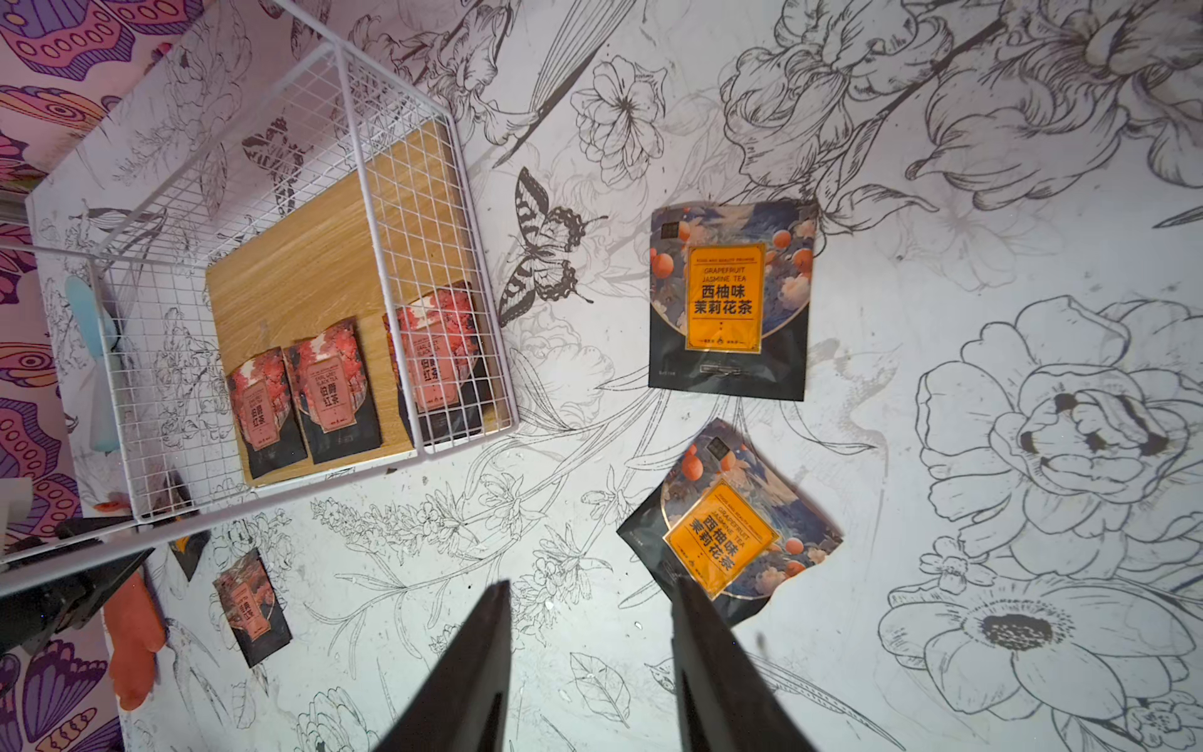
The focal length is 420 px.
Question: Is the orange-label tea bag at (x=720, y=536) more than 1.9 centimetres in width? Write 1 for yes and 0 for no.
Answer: 1

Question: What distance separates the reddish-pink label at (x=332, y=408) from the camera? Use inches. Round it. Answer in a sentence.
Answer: Seen from the camera, the reddish-pink label at (x=332, y=408) lies at a depth of 13 inches.

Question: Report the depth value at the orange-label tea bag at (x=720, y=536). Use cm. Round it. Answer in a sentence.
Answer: The z-distance from the camera to the orange-label tea bag at (x=720, y=536) is 22 centimetres.

